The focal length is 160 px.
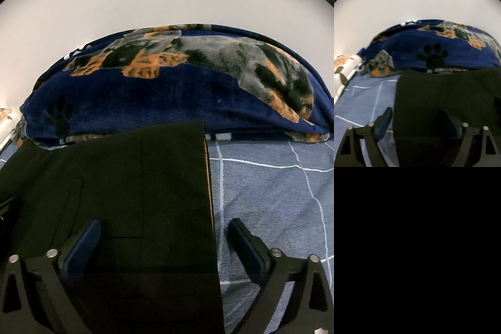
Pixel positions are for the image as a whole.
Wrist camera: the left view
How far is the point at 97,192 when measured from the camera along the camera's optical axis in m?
0.122

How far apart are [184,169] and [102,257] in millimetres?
84

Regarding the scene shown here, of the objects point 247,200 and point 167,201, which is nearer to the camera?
point 167,201

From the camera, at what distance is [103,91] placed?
0.560 feet

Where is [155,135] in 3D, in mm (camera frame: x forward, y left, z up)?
(121, 9, 24)

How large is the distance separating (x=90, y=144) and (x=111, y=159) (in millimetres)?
41

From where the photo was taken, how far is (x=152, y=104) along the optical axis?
0.550ft

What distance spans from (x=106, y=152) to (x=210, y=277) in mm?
127

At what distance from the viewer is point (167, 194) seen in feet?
0.337

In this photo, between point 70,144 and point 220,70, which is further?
point 70,144

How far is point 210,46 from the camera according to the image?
5.98 inches

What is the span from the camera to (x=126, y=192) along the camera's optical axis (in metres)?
0.113

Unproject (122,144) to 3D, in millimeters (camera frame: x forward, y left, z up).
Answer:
(130, 37, 20)

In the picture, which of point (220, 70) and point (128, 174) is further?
point (220, 70)

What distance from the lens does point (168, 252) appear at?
0.280ft

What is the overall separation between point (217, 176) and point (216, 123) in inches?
2.50

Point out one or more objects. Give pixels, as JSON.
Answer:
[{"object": "plain white wall", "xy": [37, 51]}]

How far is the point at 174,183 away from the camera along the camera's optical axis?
0.340ft
